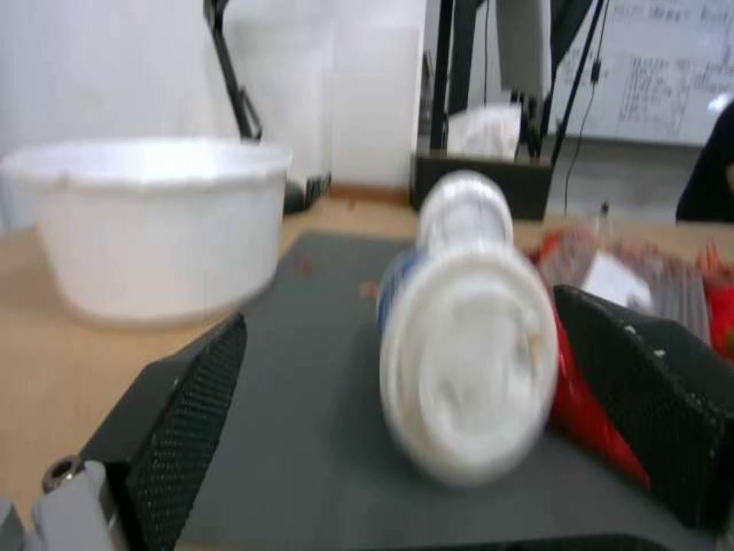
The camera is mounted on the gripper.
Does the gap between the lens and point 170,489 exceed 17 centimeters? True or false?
false
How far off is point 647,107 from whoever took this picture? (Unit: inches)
91.9 inches
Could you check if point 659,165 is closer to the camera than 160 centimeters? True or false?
false
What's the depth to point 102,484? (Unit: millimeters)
64 millimeters
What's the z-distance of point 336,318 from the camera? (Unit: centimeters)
32.6 centimeters
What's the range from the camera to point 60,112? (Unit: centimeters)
77.5 centimeters
